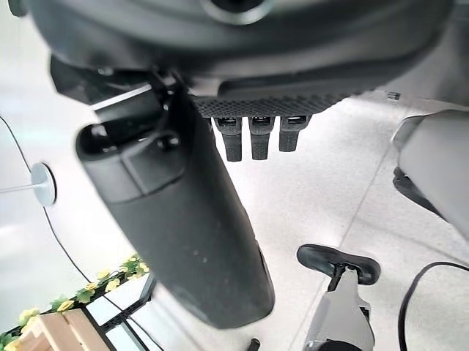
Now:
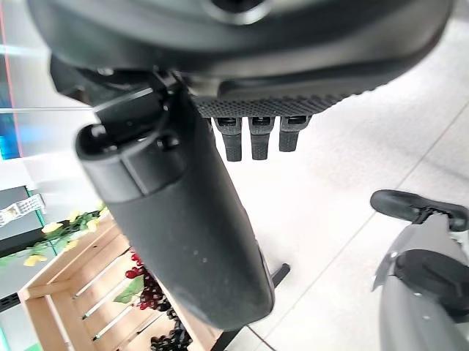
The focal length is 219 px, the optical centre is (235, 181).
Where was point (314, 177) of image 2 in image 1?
[265, 241]
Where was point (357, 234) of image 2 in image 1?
[317, 295]
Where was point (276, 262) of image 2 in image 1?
[245, 338]
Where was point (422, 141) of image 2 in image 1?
[350, 202]
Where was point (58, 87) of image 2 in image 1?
on the gripper
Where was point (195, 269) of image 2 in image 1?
on the gripper
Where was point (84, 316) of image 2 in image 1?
out of view
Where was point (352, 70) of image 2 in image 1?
on the gripper
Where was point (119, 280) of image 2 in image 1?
out of view
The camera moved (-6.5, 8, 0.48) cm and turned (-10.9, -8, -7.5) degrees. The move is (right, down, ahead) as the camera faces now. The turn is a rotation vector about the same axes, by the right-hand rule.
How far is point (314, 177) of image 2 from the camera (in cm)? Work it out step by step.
Same point in image 1: (265, 241)
Lens distortion: small
Without the rotation = (265, 241) rotated by (10.9, 8, 7.5) degrees = (290, 204)
Parallax in y = 204 - 177 = 27 px
Pixels from centre = 204 - 181 = 23 px
Depth = (focal length × move down - pixels from centre × move ahead) / parallax = (219 × 8 - 23 × 0.48) / 27 = (1752 - 11.04) / 27 = 1740.96 / 27 = 64.5 cm
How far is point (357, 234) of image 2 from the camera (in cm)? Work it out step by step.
Same point in image 1: (317, 295)
Lens distortion: small
Without the rotation = (317, 295) rotated by (10.9, 8, 7.5) degrees = (332, 262)
Parallax in y = 262 - 234 = 28 px
Pixels from centre = 262 - 181 = 81 px
Depth = (focal length × move down - pixels from centre × move ahead) / parallax = (219 × 8 - 81 × 0.48) / 28 = (1752 - 38.88) / 28 = 1713.12 / 28 = 61.2 cm
